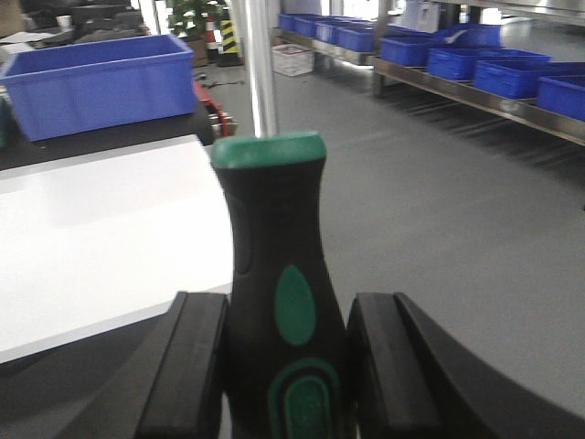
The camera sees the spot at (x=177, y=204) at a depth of 0.93 metres.
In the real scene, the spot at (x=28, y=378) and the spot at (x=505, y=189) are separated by 2.28 metres, point to point.
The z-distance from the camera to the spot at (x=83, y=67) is 1.12 metres.
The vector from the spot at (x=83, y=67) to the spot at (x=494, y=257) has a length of 1.64 metres.
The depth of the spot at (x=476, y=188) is 2.38 metres.
